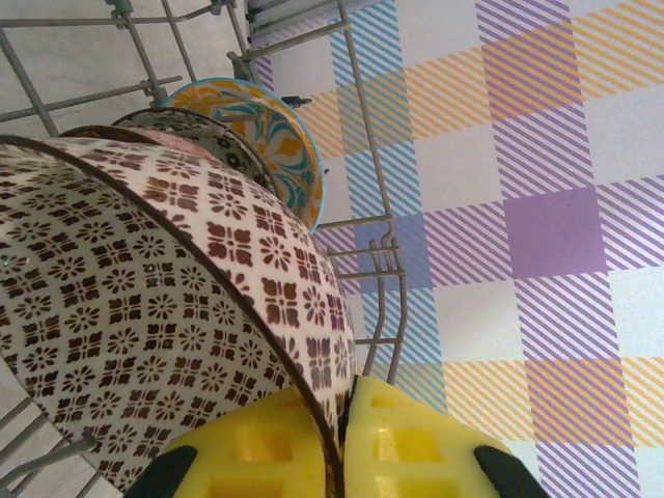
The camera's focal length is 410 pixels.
please estimate depth for the spot at pixel (x=465, y=310)
Use millimetres. A rough figure will do. Write numbers in words.
=> four hundred fifty-seven millimetres
What is the distance between the camera and the spot at pixel (x=71, y=312)? Use millimetres. A rough figure will do. Write numbers in words.
=> one hundred thirty-two millimetres
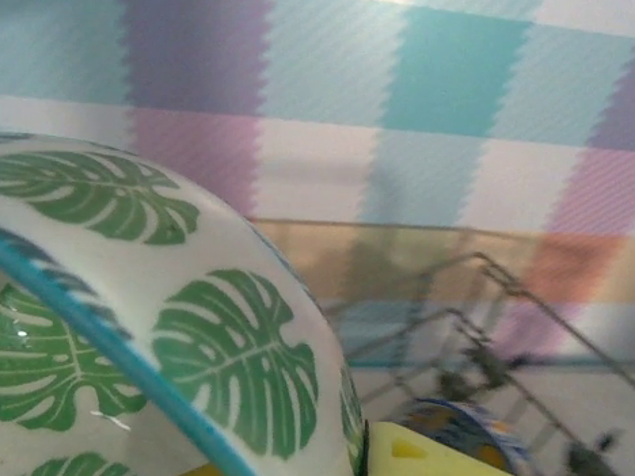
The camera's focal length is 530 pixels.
please estimate depth for the spot at pixel (x=447, y=134)
Use millimetres. A rough figure will do. Write numbers in words.
=> four hundred one millimetres
What is the distance between the camera and the spot at pixel (x=126, y=26)? Use millimetres. A rough figure will do. Write numbers in words.
=> three hundred thirty millimetres
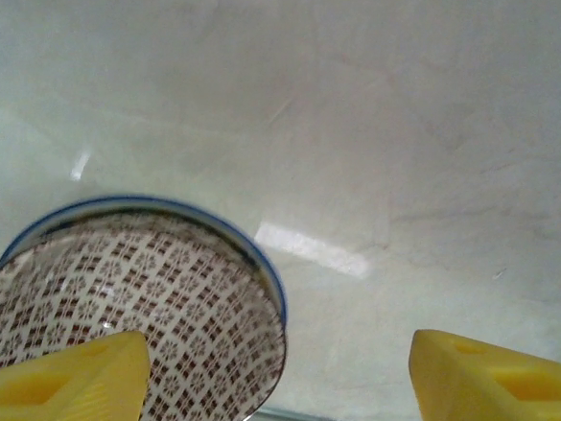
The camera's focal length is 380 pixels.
please estimate depth for the spot at pixel (x=445, y=63)
Use millimetres. A rough figure will do. Write numbers in words.
=> one hundred eighty-two millimetres
What is the distance between the camera and the spot at pixel (x=37, y=316)? Use millimetres. A rough figure will do. Write numbers in words.
=> one hundred fifty-five millimetres
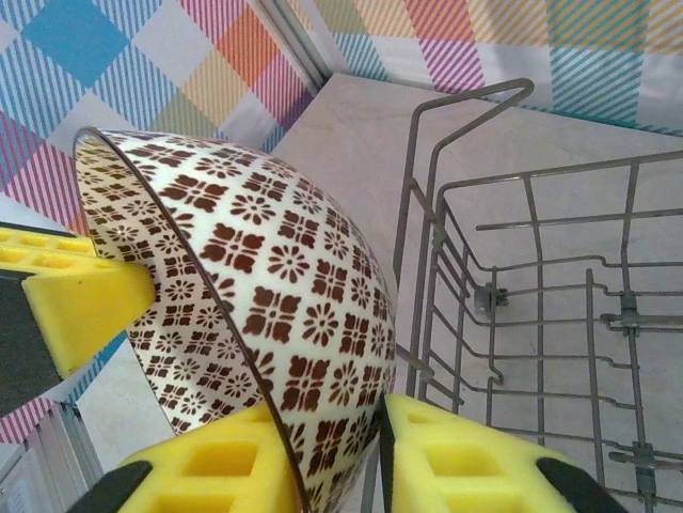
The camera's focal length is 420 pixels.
please estimate depth for the spot at pixel (x=431, y=453)
Use millimetres. A rough figure will do. Write numbers in words.
=> sixty-nine millimetres
What is the distance between the camera and the spot at pixel (x=358, y=79)? Use millimetres. A rough figure will do. Write numbers in words.
=> six hundred ninety-four millimetres
